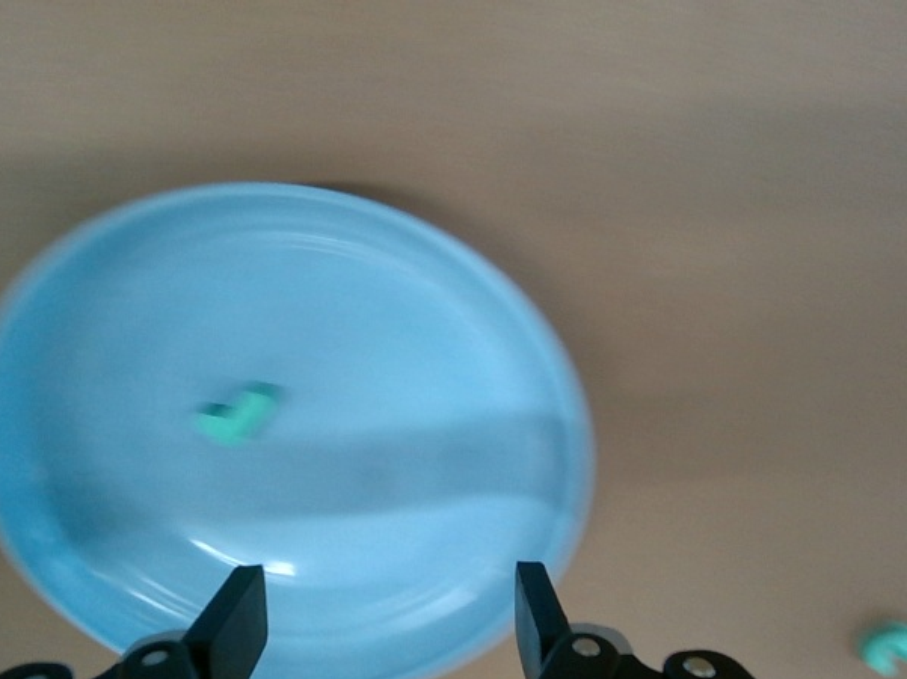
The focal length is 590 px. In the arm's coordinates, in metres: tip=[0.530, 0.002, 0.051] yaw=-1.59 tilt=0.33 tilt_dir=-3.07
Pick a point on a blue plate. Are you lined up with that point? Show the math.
Blue plate: at (439, 302)
Going straight down, the gripper lands at: (395, 474)
Offset right in the image ≈ 0.017 m
Offset up in the image ≈ 0.067 m
Image right, in the arm's axes = (cos(yaw), sin(yaw)) = (cos(-1.59), sin(-1.59)) = (-0.019, -1.000)
Image up, in the arm's axes = (-sin(yaw), cos(yaw)) = (1.000, -0.019)
Move = offset right × image right + offset up × image up = 0.017 × (-0.019, -1.000) + 0.067 × (1.000, -0.019) = (0.067, -0.018) m
Target = tip + move = (0.530, 0.002) + (0.067, -0.018) = (0.597, -0.016) m
Distance to move = √(0.067² + (-0.018)²) = 0.069 m
Lined up (within 0.02 m)? 0.069 ≥ 0.02, so no
